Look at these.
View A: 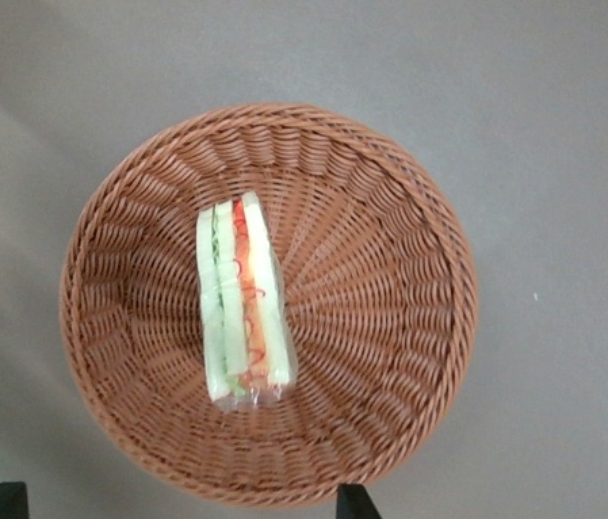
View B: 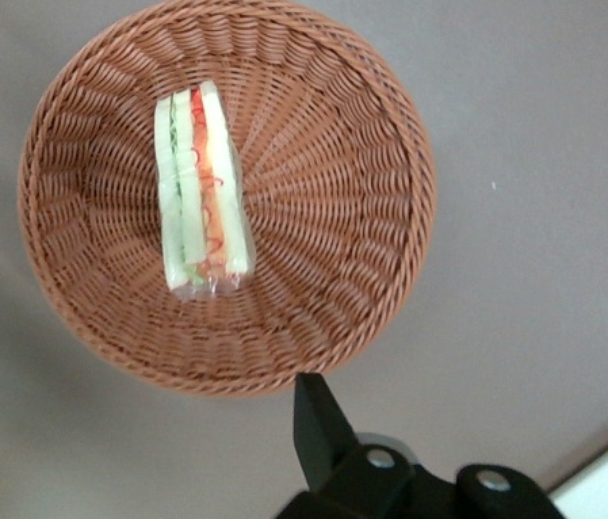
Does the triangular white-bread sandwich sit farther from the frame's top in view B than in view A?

No.

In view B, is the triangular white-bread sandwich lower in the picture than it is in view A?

No.

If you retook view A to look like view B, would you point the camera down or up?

Down.

